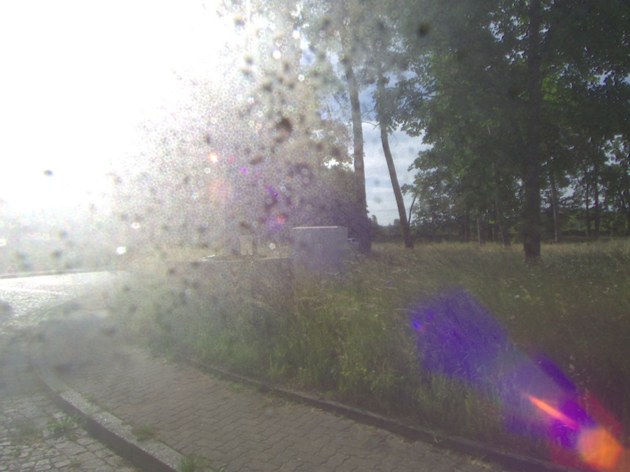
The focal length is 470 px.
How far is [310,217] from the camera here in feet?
45.8

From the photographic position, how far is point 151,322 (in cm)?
702

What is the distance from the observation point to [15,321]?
9.90 meters

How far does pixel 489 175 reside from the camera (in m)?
16.9

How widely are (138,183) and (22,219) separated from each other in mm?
15466

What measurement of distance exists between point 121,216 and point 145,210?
278 cm

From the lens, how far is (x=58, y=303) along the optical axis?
12.7 m

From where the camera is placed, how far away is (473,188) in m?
16.6

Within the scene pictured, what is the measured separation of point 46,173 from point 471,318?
5285cm

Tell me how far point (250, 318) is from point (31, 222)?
52.7 meters

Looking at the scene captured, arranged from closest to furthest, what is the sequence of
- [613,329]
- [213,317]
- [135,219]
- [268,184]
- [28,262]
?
[613,329], [213,317], [268,184], [28,262], [135,219]

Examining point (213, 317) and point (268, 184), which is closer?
point (213, 317)

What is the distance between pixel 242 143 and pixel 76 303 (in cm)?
721

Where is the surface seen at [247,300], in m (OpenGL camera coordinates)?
(-0.84, -0.79, -5.96)

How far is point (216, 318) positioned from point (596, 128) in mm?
14487

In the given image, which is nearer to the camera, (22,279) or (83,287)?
(83,287)

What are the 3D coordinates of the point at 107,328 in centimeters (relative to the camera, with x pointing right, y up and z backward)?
(-354, -153, -829)

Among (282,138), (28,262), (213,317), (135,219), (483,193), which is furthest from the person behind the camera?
(135,219)

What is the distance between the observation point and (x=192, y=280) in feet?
22.6

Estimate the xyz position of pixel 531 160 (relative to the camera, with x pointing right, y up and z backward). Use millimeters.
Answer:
(7670, 2566, -16374)

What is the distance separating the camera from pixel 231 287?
21.3 feet

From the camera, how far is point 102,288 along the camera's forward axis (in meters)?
16.5

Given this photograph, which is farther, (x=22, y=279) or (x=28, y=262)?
(x=28, y=262)
